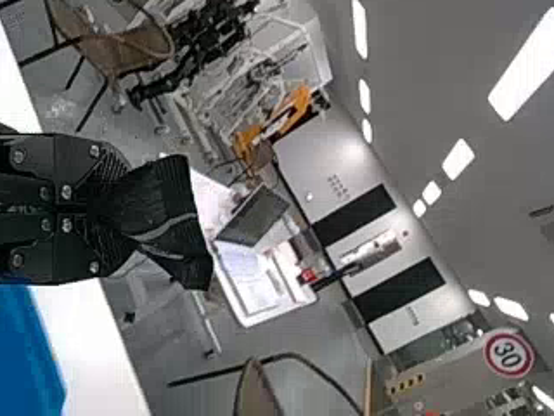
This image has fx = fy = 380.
(1) Can you tell if pixel (227, 276) is more than 40 cm away from the camera? Write 1 for yes and 0 for no.
Solution: 1
(2) Between pixel (258, 299) and pixel (504, 162), which is nearer the lens?
Solution: pixel (258, 299)
(3) How far into the scene is pixel (47, 385), counting from the camera (cm)?
Solution: 27.3
(4) Give me the depth of pixel (437, 255). Use cm.
Solution: 904.7
(5) how about pixel (199, 368), is it farther than 91 cm from the camera
Write 1 for yes and 0 for no.
Solution: 1
(6) Measure the straight-line distance from pixel (504, 162) to pixel (236, 276). Use cm.
Solution: 373.9
(7) Pixel (236, 276) is how far from the camera (cm)?
Solution: 111.2
(8) Give me the direct distance from pixel (47, 385) to pixel (199, 368). Use cm.
Solution: 188.4
